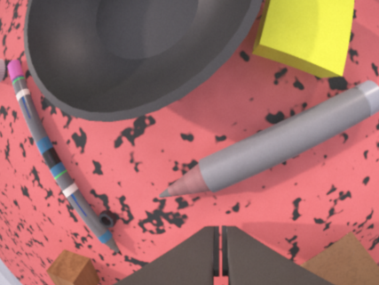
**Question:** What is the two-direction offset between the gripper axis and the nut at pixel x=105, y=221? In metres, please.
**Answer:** 0.068 left, 0.008 down

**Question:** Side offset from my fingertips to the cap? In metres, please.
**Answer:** 0.155 left

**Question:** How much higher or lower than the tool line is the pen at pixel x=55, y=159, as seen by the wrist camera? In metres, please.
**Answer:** 0.032 up

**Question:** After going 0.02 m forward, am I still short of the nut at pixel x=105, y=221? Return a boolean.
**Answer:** false

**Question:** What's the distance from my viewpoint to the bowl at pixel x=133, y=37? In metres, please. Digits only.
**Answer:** 0.076

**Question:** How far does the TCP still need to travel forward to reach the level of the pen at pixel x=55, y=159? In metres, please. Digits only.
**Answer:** 0.006

